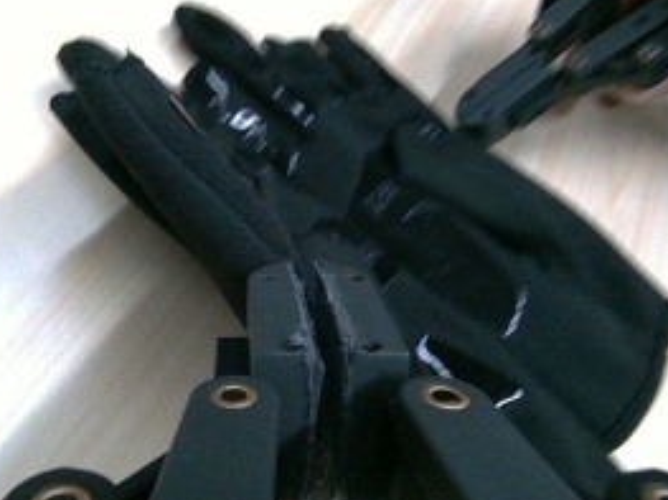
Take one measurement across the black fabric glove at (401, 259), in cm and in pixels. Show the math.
Actual span ≈ 18.7 cm
Opposite edges: (183, 88), (624, 435)
Span in pixels = √((624 - 183)² + (435 - 88)²) = 561 px
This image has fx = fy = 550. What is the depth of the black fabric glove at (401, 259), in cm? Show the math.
Distance = focal length · actual span / span in pixels = 550 · 18.7 / 561 = 18.3 cm
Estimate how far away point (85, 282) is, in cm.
15.6
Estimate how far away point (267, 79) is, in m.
0.21
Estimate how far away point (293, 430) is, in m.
0.08
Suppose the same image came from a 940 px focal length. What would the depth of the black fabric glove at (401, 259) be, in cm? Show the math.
Distance = focal length · actual span / span in pixels = 940 · 18.7 / 561 = 31.3 cm
